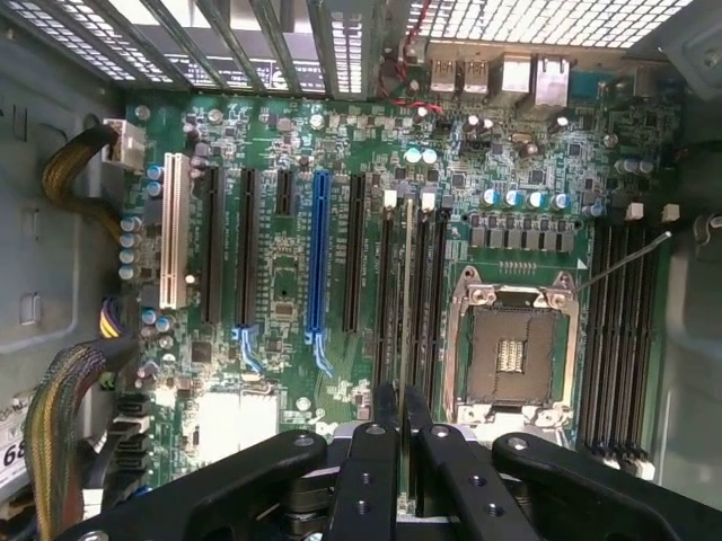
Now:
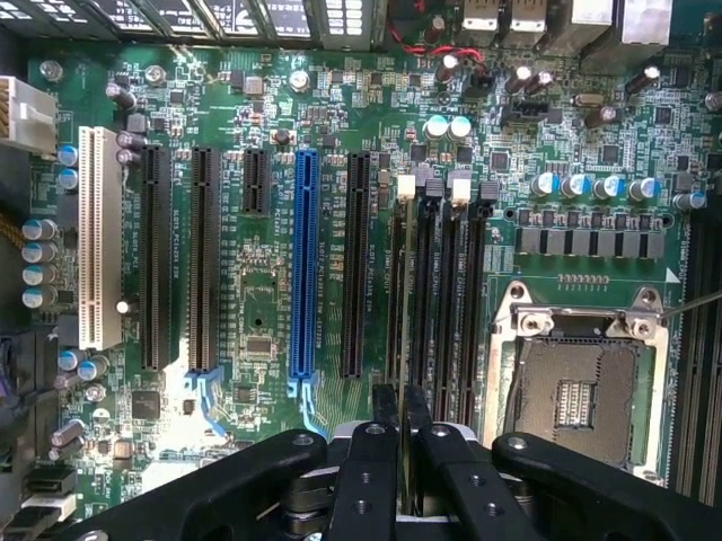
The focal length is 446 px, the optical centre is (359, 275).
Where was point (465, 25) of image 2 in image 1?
[432, 87]
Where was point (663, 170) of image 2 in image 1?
[575, 189]
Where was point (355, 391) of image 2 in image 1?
[353, 344]
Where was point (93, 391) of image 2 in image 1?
[164, 341]
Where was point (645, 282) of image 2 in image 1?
[562, 268]
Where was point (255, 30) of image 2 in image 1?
[286, 85]
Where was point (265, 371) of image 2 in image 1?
[288, 328]
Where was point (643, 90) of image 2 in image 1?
[560, 132]
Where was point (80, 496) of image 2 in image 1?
[152, 418]
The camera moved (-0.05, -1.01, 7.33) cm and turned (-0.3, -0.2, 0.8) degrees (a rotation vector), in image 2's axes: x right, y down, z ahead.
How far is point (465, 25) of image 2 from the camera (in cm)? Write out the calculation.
Same point in image 1: (432, 87)
Lens distortion: small
Without the rotation = (432, 87) rotated by (0.3, 0.2, -0.8) degrees = (431, 83)
Parallax in y = 83 - 25 = 58 px
Pixels from centre = 83 - 275 = -192 px
Depth = (focal length * move down - pixels from centre * move ahead) / parallax = (446 * (-1.01) - (-192) * 7.33) / 58 = (-450.46 - (-1407.36)) / 58 = 956.9 / 58 = 16.5 cm
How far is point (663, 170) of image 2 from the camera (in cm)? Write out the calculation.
Same point in image 1: (575, 189)
Lens distortion: small
Without the rotation = (575, 189) rotated by (0.3, 0.2, -0.8) degrees = (576, 183)
Parallax in x = 576 - 663 = -87 px
Pixels from centre = 576 - 359 = 217 px
Depth = (focal length * move right - pixels from centre * move ahead) / parallax = (446 * (-0.05) - 217 * 7.33) / (-87) = (-22.3 - 1590.61) / (-87) = -1612.91 / (-87) = 18.5 cm
